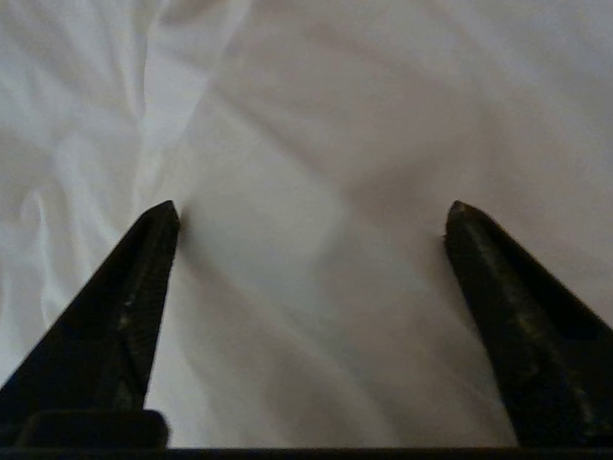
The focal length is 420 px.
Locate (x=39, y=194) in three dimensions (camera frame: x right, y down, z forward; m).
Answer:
(-0.176, -0.023, 0.265)

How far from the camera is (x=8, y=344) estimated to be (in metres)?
0.227

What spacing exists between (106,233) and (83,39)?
14.6 centimetres

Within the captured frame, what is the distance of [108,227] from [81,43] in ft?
0.461

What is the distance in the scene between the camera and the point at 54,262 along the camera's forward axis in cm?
24.0

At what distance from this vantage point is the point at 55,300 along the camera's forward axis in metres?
0.226

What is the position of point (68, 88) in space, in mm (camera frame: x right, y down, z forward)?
(-163, -96, 275)

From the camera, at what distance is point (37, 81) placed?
268 mm

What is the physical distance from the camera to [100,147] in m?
0.266

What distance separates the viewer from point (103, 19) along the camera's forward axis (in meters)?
0.277

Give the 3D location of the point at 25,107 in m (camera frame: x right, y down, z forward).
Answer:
(-0.185, -0.081, 0.264)

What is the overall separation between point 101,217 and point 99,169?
0.129 feet

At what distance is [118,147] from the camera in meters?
0.261

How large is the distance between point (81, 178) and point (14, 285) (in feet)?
0.254

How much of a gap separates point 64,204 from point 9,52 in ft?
0.351

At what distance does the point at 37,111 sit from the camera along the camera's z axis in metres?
0.267

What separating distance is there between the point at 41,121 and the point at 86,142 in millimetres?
34

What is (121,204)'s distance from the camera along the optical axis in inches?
9.40
